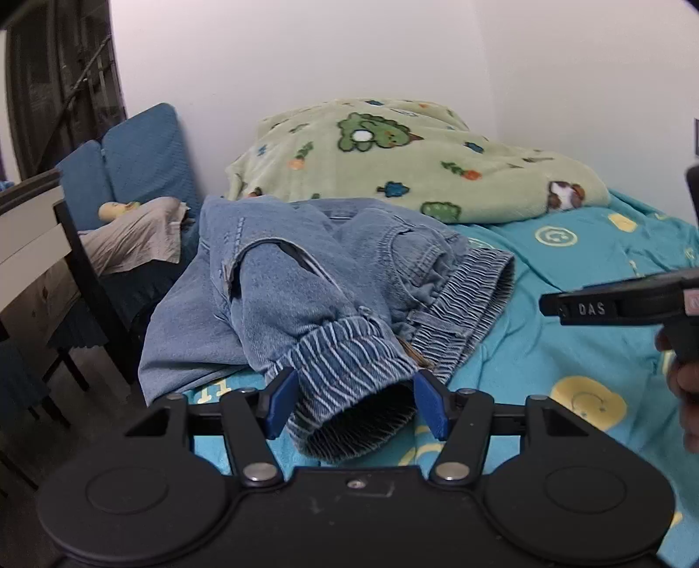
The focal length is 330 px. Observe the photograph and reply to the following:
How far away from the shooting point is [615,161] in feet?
1.94

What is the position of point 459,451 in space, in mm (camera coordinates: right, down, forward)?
(24, 35, 67)

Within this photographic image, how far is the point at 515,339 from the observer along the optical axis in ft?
0.92

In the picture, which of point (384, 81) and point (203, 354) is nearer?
point (203, 354)

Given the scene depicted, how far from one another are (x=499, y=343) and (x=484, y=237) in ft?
0.91

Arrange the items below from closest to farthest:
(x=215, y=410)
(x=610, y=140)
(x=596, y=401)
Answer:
1. (x=215, y=410)
2. (x=596, y=401)
3. (x=610, y=140)

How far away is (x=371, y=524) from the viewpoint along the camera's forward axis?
46mm

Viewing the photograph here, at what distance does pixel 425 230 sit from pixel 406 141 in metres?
0.40

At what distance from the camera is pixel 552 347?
0.853 feet

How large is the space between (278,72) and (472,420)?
1.23 meters

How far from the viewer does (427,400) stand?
0.11 metres

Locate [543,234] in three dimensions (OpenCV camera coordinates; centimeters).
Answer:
(31.2, -11.0, 47.6)

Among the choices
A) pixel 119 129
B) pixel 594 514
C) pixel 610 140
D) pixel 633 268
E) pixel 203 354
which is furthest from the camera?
pixel 119 129

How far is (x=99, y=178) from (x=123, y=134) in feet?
0.61

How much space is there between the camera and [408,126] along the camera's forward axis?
67.5 centimetres

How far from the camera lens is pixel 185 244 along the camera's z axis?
0.81 meters

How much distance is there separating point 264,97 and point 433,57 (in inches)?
25.76

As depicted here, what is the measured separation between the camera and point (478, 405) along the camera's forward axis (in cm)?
9.1

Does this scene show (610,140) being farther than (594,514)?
Yes

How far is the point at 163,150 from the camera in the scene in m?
0.92

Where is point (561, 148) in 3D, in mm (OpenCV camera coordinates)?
(648, -479, 802)

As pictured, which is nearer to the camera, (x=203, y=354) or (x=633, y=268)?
(x=203, y=354)

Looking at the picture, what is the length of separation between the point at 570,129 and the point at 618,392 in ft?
2.93
